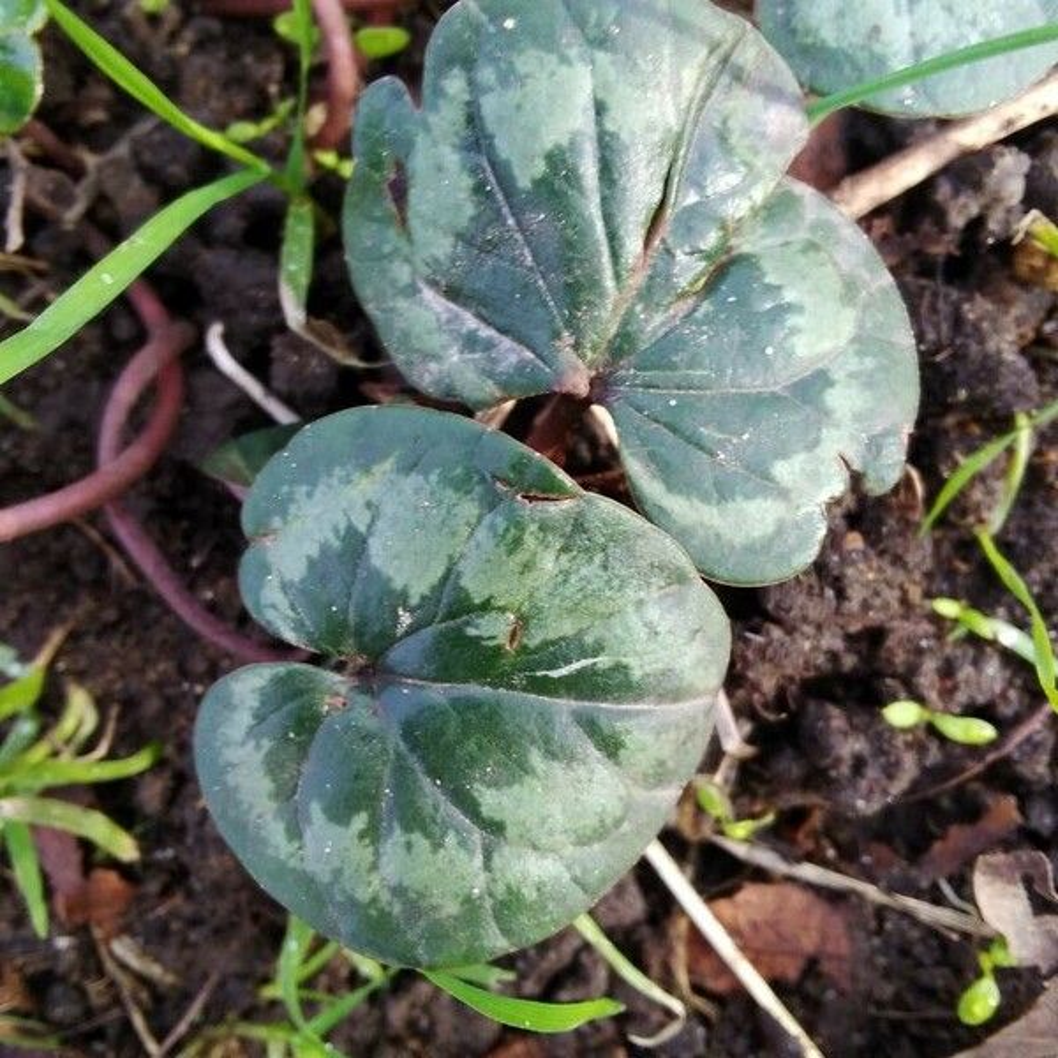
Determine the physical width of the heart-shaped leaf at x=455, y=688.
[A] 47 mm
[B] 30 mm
A

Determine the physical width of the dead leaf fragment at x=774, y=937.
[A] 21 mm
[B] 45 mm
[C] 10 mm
C

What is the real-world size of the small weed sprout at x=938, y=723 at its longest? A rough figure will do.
12 mm

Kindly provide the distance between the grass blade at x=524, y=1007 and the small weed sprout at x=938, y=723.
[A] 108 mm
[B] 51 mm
B

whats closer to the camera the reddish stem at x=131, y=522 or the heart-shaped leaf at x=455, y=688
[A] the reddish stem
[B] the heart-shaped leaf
B

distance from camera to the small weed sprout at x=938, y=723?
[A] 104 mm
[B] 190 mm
B

